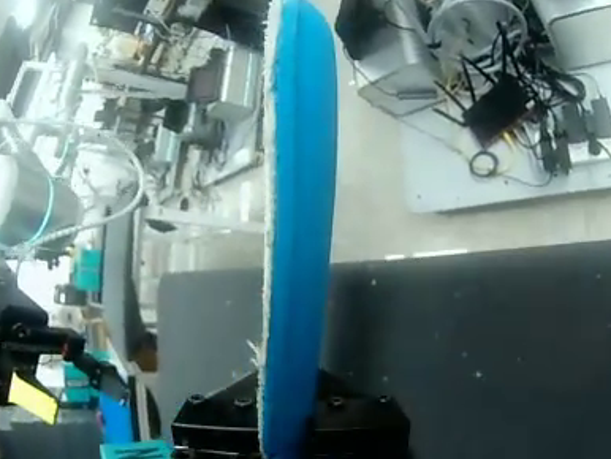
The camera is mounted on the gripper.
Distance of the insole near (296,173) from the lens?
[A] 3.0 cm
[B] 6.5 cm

[B] 6.5 cm

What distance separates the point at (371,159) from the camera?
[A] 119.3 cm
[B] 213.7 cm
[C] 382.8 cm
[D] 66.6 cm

[A] 119.3 cm

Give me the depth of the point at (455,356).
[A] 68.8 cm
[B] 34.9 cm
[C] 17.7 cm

[C] 17.7 cm

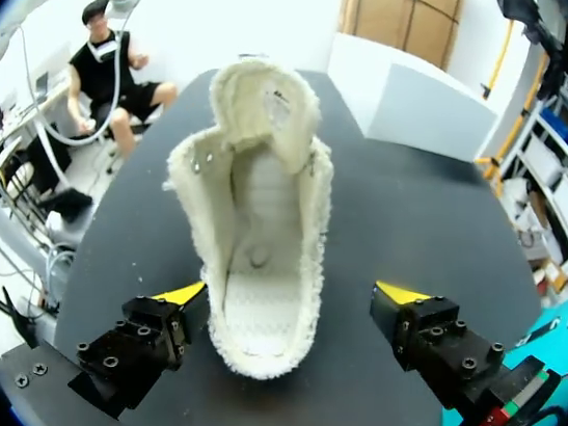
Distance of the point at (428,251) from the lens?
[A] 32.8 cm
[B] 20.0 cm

[B] 20.0 cm

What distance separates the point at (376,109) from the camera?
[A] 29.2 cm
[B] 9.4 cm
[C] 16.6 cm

[A] 29.2 cm

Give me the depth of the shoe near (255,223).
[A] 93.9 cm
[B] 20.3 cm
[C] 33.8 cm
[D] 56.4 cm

[B] 20.3 cm

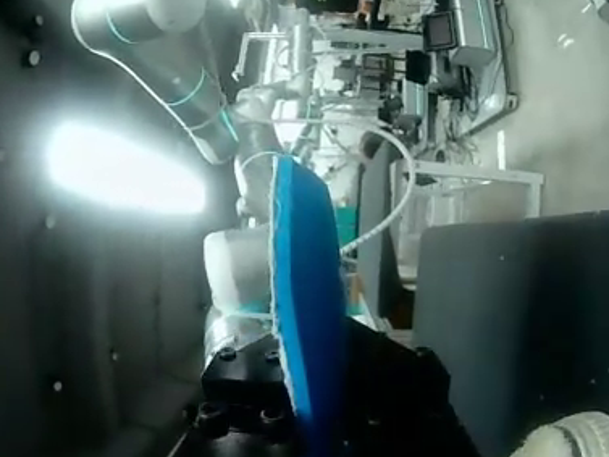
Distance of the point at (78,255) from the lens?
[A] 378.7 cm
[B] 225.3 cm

[B] 225.3 cm

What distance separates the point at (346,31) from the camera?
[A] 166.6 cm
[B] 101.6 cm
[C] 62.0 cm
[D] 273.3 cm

[A] 166.6 cm

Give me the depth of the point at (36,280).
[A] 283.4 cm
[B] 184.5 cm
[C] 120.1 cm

[B] 184.5 cm

